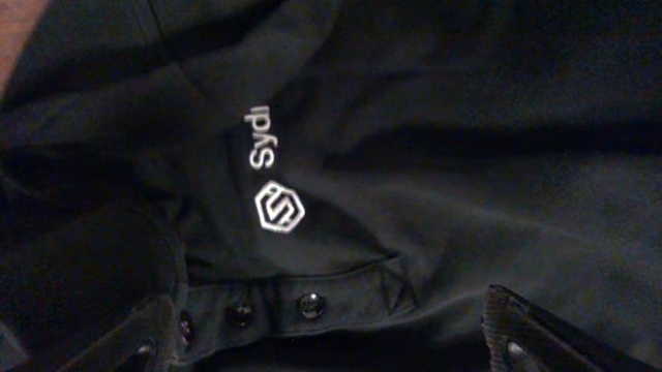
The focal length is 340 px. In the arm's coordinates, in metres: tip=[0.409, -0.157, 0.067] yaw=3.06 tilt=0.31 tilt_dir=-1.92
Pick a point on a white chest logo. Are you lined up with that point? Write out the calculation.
White chest logo: at (276, 207)
Going straight down, the gripper lands at: (318, 233)
Offset right in the picture ≈ -0.020 m
Offset up in the picture ≈ 0.012 m
Picture right, in the arm's axes = (cos(yaw), sin(yaw)) = (cos(3.06), sin(3.06)) = (-0.997, 0.082)
Picture up, in the arm's axes = (-sin(yaw), cos(yaw)) = (-0.082, -0.997)
Move = offset right × picture right + offset up × picture up = -0.020 × (-0.997, 0.082) + 0.012 × (-0.082, -0.997) = (0.019, -0.014) m
New position = tip + move = (0.409, -0.157) + (0.019, -0.014) = (0.428, -0.171) m
Length of the move = √(0.019² + (-0.014)²) = 0.024 m
Lined up (within 0.02 m)? 0.024 ≥ 0.02, so no
